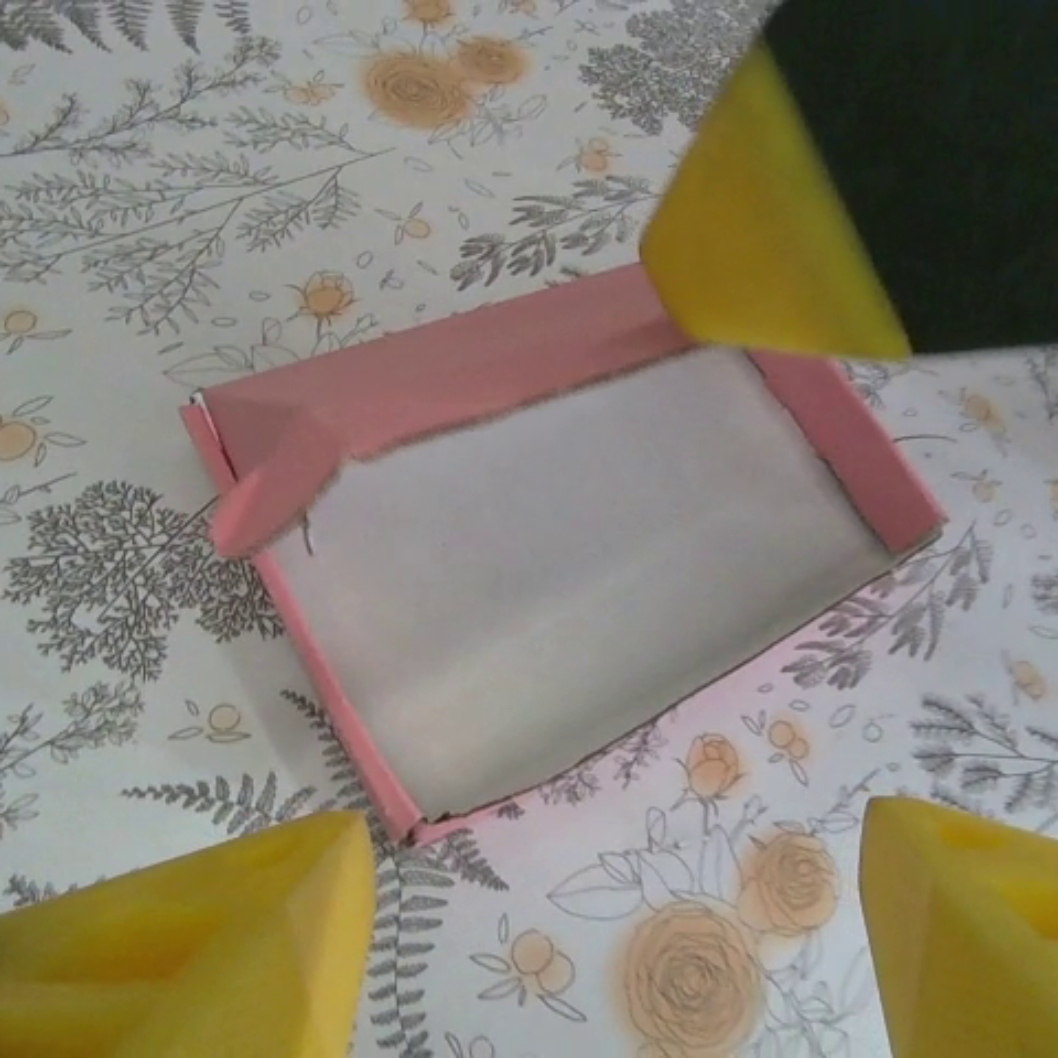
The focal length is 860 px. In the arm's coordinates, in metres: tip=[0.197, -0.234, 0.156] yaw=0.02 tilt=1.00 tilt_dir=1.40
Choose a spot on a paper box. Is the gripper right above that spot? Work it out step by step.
Paper box: at (541, 512)
Where the gripper would land: (453, 945)
Offset right in the picture ≈ 0.019 m
Offset up in the picture ≈ 0.127 m
Picture right, in the arm's axes = (cos(yaw), sin(yaw)) = (cos(0.02), sin(0.02)) = (1.000, 0.020)
Picture up, in the arm's axes = (-sin(yaw), cos(yaw)) = (-0.020, 1.000)
Move = offset right · picture right + offset up · picture up = 0.019 · (1.000, 0.020) + 0.127 · (-0.020, 1.000) = (0.016, 0.127) m
New position = tip + move = (0.197, -0.234) + (0.016, 0.127) = (0.213, -0.107) m
Distance to move = √(0.016² + 0.127²) = 0.128 m
Lined up (within 0.02 m)? 0.128 ≥ 0.02, so no
